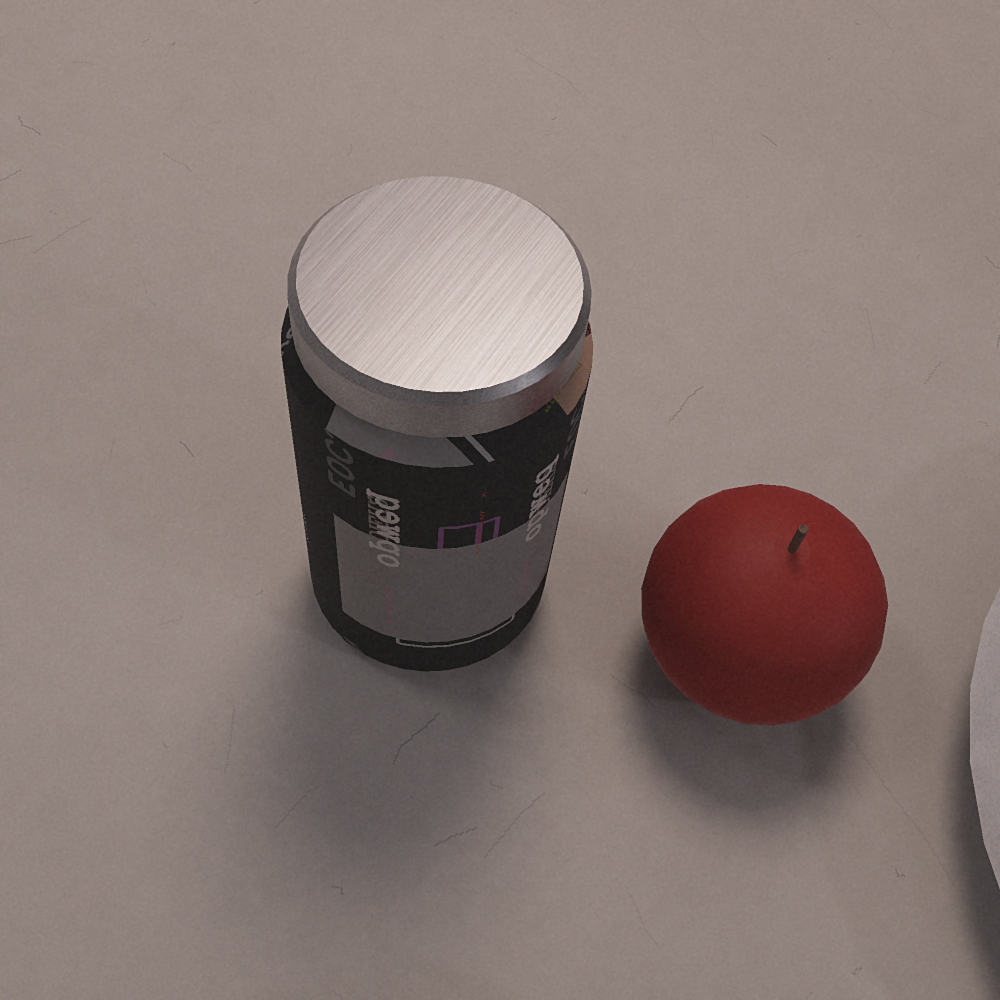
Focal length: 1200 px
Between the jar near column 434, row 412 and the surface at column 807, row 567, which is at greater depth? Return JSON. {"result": "surface at column 807, row 567"}
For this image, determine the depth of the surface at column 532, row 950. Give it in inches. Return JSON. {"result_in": 12.2}
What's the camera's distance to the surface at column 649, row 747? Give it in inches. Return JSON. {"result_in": 13.4}
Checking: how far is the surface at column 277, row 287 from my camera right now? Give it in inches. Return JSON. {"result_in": 16.6}
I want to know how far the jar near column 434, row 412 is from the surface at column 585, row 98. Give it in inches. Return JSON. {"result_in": 11.4}
